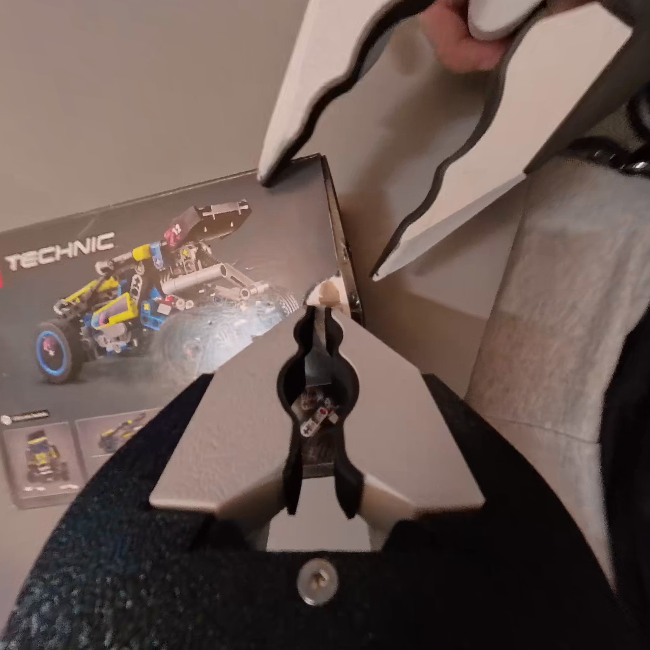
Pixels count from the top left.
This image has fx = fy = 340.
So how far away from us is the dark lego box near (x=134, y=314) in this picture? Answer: 16.0 cm
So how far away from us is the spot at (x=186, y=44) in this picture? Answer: 22.7 cm
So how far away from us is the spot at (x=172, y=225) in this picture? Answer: 15.6 cm
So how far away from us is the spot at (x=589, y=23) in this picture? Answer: 10.5 cm
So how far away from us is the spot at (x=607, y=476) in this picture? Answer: 22.9 cm
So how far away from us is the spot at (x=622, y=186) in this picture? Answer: 26.5 cm
